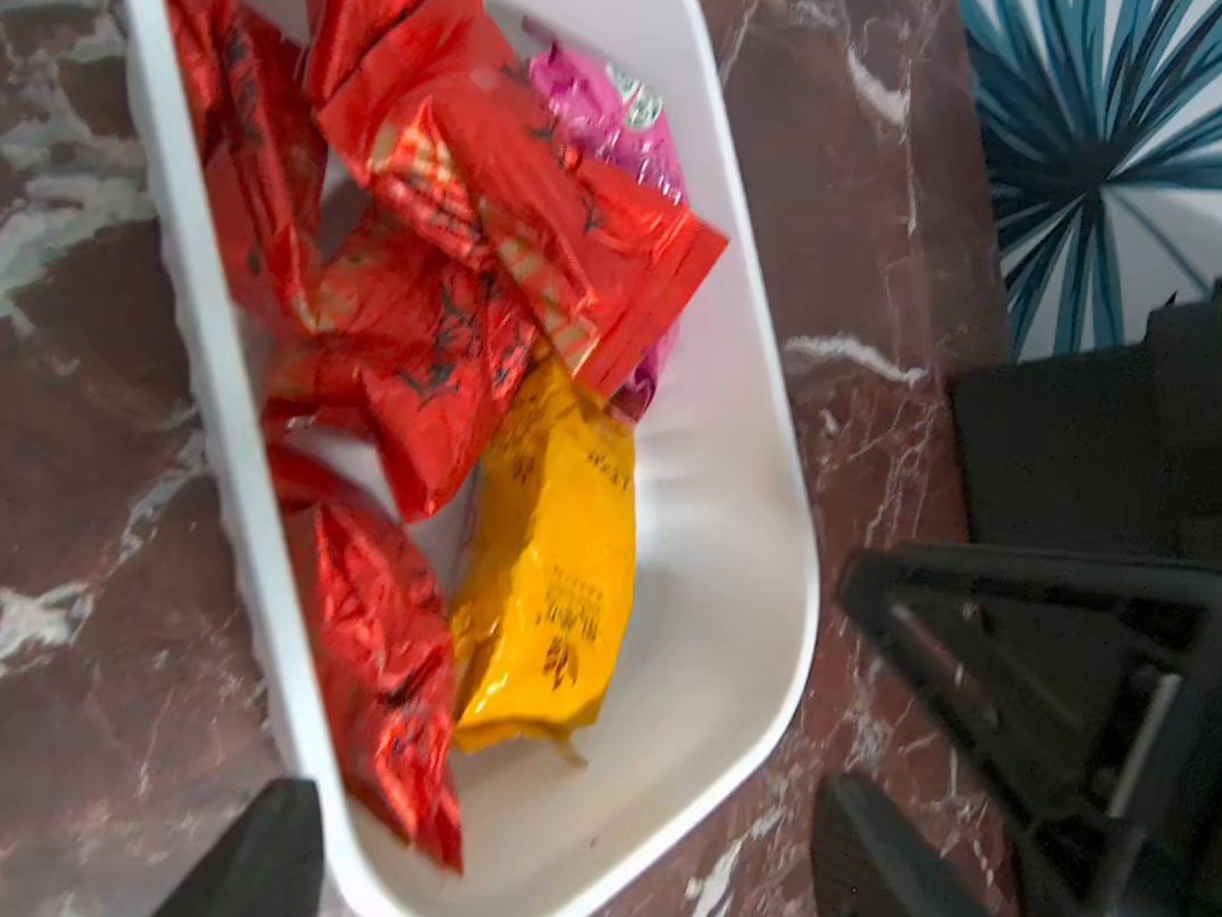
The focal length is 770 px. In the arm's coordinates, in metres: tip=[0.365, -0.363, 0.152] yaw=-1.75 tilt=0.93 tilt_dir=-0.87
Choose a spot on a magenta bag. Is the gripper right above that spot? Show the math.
Magenta bag: pixel (608, 111)
Spot straight below the gripper: (334, 711)
Offset right in the picture: about 0.075 m
Offset up in the picture: about 0.142 m
Picture right, in the arm's axes = (cos(yaw), sin(yaw)) = (cos(-1.75), sin(-1.75)) = (-0.178, -0.984)
Picture up, in the arm's axes = (-sin(yaw), cos(yaw)) = (0.984, -0.178)
Move = offset right * picture right + offset up * picture up = 0.075 * (-0.178, -0.984) + 0.142 * (0.984, -0.178) = (0.126, -0.099) m
New position = tip + move = (0.365, -0.363) + (0.126, -0.099) = (0.491, -0.462) m
Distance to move = sqrt(0.126^2 + (-0.099)^2) = 0.160 m
Lined up (within 0.02 m)? 0.160 >= 0.02, so no
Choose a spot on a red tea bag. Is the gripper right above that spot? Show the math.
Red tea bag: pixel (410, 365)
Spot straight below the gripper: (334, 711)
Offset right in the picture: about 0.026 m
Offset up in the picture: about 0.069 m
Picture right, in the arm's axes = (cos(yaw), sin(yaw)) = (cos(-1.75), sin(-1.75)) = (-0.178, -0.984)
Picture up, in the arm's axes = (-sin(yaw), cos(yaw)) = (0.984, -0.178)
Move = offset right * picture right + offset up * picture up = 0.026 * (-0.178, -0.984) + 0.069 * (0.984, -0.178) = (0.063, -0.038) m
New position = tip + move = (0.365, -0.363) + (0.063, -0.038) = (0.428, -0.401) m
Distance to move = sqrt(0.063^2 + (-0.038)^2) = 0.074 m
Lined up (within 0.02 m)? 0.074 >= 0.02, so no
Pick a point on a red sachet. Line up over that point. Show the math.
Red sachet: pixel (257, 136)
Spot straight below the gripper: (334, 711)
Offset right in the picture: about -0.016 m
Offset up in the picture: about 0.112 m
Picture right, in the arm's axes = (cos(yaw), sin(yaw)) = (cos(-1.75), sin(-1.75)) = (-0.178, -0.984)
Picture up, in the arm's axes = (-sin(yaw), cos(yaw)) = (0.984, -0.178)
Move = offset right * picture right + offset up * picture up = -0.016 * (-0.178, -0.984) + 0.112 * (0.984, -0.178) = (0.113, -0.004) m
New position = tip + move = (0.365, -0.363) + (0.113, -0.004) = (0.478, -0.367) m
Distance to move = sqrt(0.113^2 + (-0.004)^2) = 0.113 m
Lined up to begin with (within 0.02 m)? 0.113 >= 0.02, so no
